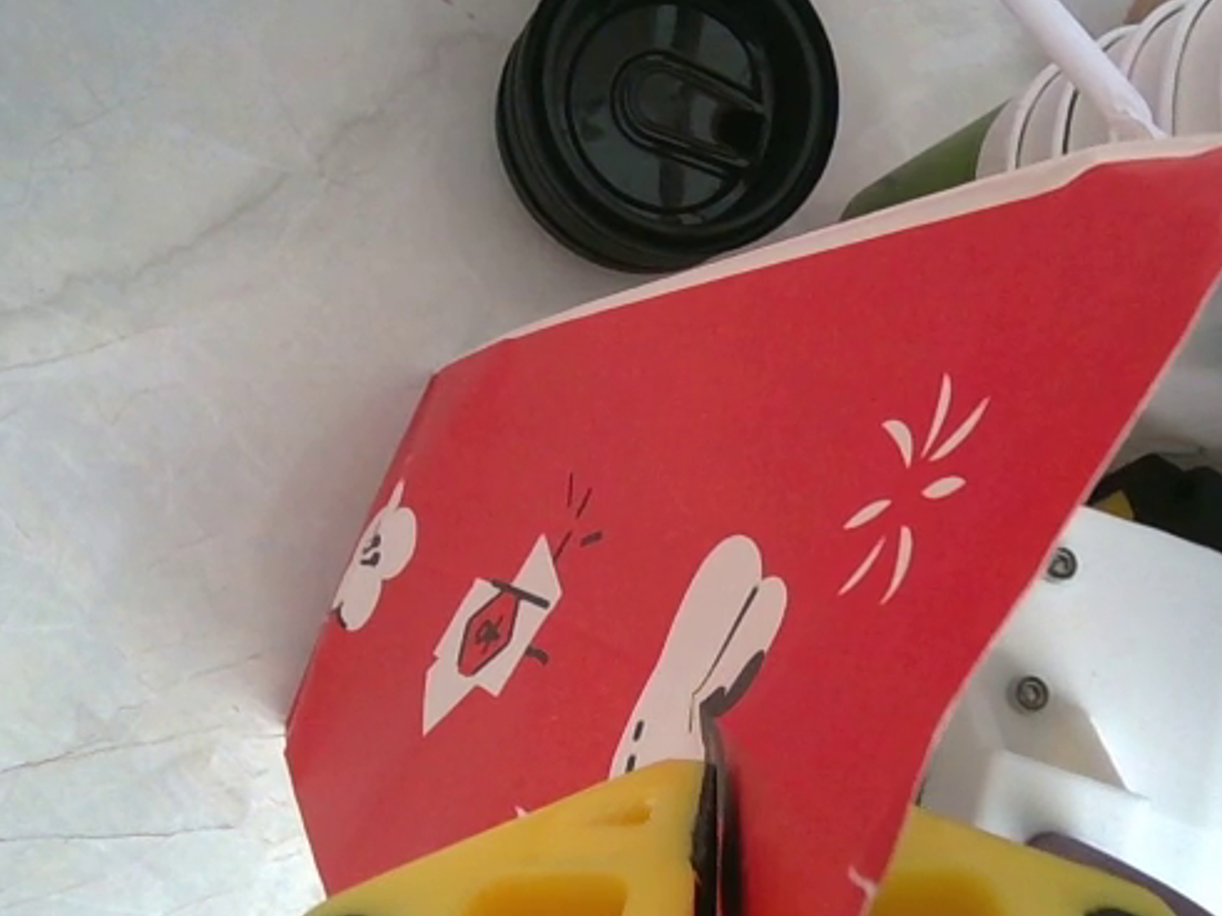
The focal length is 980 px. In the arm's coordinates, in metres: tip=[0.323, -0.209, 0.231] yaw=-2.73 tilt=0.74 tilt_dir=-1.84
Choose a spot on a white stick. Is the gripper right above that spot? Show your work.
White stick: pixel (1098, 83)
Spot straight below the gripper: (562, 735)
Offset right in the picture ≈ 0.080 m
Offset up in the picture ≈ 0.099 m
Picture right, in the arm's axes = (cos(yaw), sin(yaw)) = (cos(-2.73), sin(-2.73)) = (-0.916, -0.400)
Picture up, in the arm's axes = (-sin(yaw), cos(yaw)) = (0.400, -0.916)
Move = offset right × picture right + offset up × picture up = 0.080 × (-0.916, -0.400) + 0.099 × (0.400, -0.916) = (-0.034, -0.123) m
New position = tip + move = (0.323, -0.209) + (-0.034, -0.123) = (0.289, -0.332) m
Distance to move = √((-0.034)² + (-0.123)²) = 0.128 m
Lined up (within 0.02 m)? 0.128 ≥ 0.02, so no
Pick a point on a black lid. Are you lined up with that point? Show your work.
Black lid: pixel (668, 88)
Spot straight below the gripper: (562, 735)
Offset right in the picture ≈ 0.075 m
Offset up in the picture ≈ 0.157 m
Picture right, in the arm's axes = (cos(yaw), sin(yaw)) = (cos(-2.73), sin(-2.73)) = (-0.916, -0.400)
Picture up, in the arm's axes = (-sin(yaw), cos(yaw)) = (0.400, -0.916)
Move = offset right × picture right + offset up × picture up = 0.075 × (-0.916, -0.400) + 0.157 × (0.400, -0.916) = (-0.006, -0.174) m
New position = tip + move = (0.323, -0.209) + (-0.006, -0.174) = (0.317, -0.383) m
Distance to move = √((-0.006)² + (-0.174)²) = 0.174 m
Lined up (within 0.02 m)? 0.174 ≥ 0.02, so no
